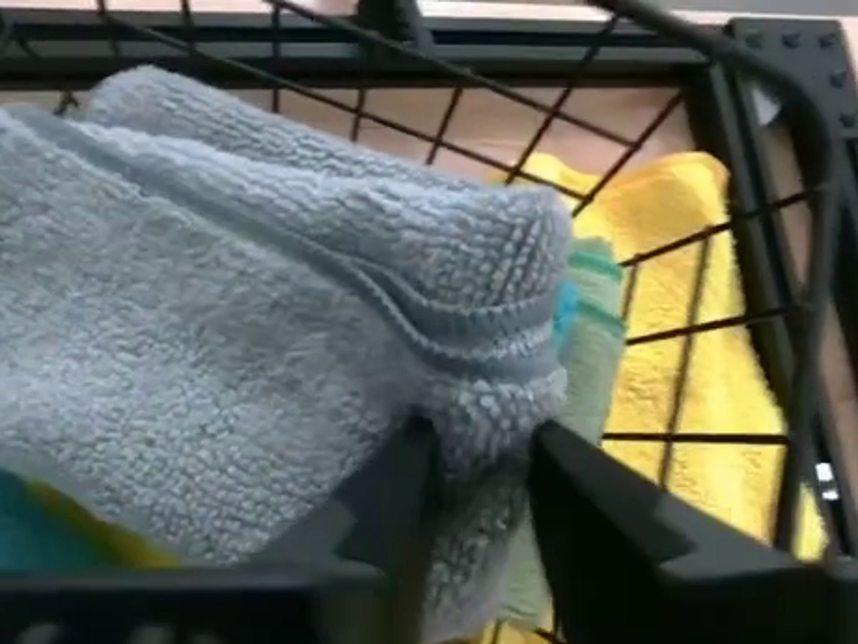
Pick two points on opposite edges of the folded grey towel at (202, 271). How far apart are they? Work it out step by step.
Actual size ~ 8.3 cm
Endpoints: (119, 523), (257, 109)
Apparent size = sqrt((257 - 119)**2 + (523 - 109)**2) = 436 px
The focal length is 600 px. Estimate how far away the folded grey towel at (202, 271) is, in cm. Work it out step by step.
Depth = focal length * actual size / apparent size = 600 * 8.3 / 436 = 11.4 cm
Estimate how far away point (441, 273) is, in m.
0.098
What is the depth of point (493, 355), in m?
0.097
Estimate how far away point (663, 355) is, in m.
0.243
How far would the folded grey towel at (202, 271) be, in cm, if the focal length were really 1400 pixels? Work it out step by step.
Depth = focal length * actual size / apparent size = 1400 * 8.3 / 436 = 26.7 cm
